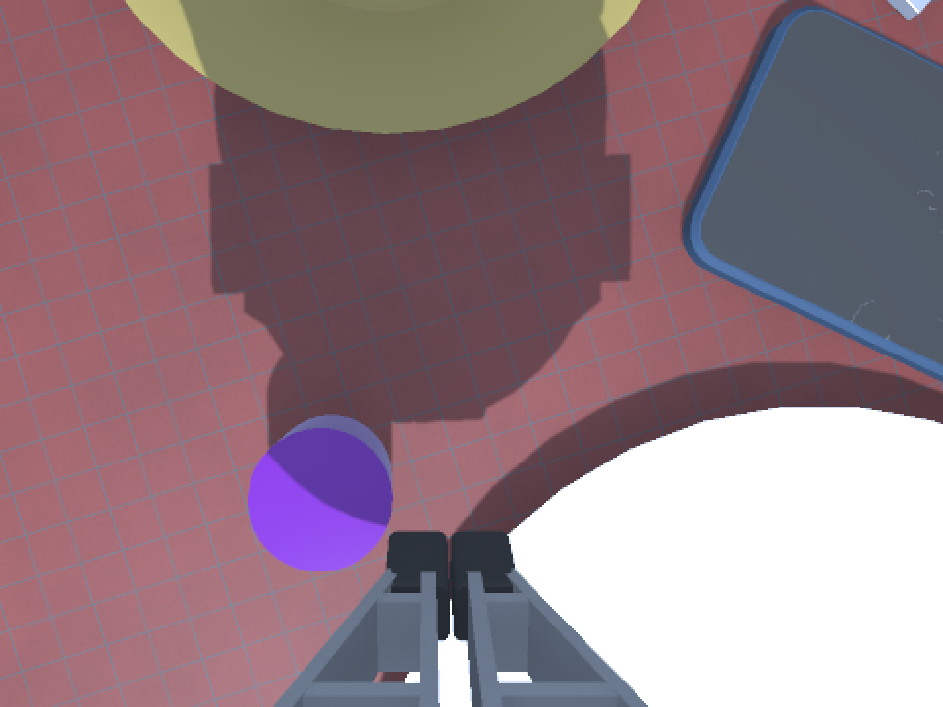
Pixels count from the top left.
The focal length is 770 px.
which one closer to gripper, the phone or the cylinder?
=> I'd say the cylinder.
In the wrist camera image, what side-to-side and up-down translation aligns the tool tip with the spot at (8, 468)?
=> Jog 10.3 centimetres left and 0.1 centimetres up.
Does the spot at (281, 207) appear on the left or right relative to the tool tip?
=> Left!
The spot at (8, 468): still ahead of the fingertips after they advance 5.4 centimetres in the direction they face?
=> Nope.
Lining up with the spot at (613, 10) — what's the left/right and up/down move for the gripper?
=> I'd say 3.8 centimetres right and 10.4 centimetres up.
To aim straight at the spot at (281, 207), how far up or down in the gripper frame should the gripper travel?
=> Offset is 6.0 centimetres up.
How far ahead, along the approach direction, is the spot at (281, 207) from the gripper fingers?
=> About 5.9 centimetres along the axis.
